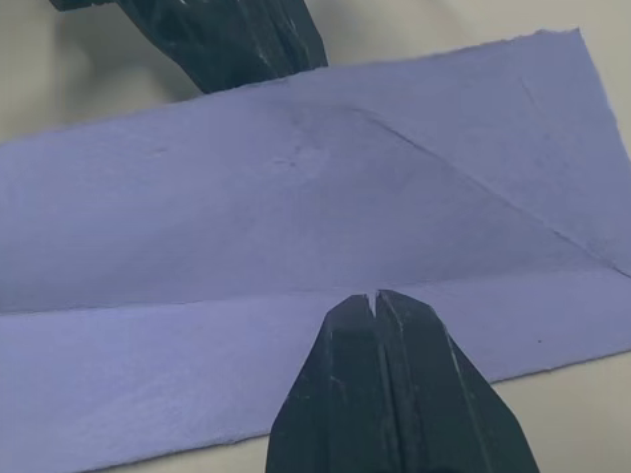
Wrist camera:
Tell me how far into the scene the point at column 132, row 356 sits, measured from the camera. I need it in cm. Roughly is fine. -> 10 cm from the camera.
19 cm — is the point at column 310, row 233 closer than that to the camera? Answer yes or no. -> yes
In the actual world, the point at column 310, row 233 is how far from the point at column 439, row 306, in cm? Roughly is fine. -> About 3 cm apart.
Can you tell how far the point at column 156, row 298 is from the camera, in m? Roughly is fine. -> That's 0.11 m.
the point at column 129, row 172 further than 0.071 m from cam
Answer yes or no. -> yes
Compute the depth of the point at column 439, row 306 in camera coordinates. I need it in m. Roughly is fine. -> The camera is 0.11 m from the point at column 439, row 306.
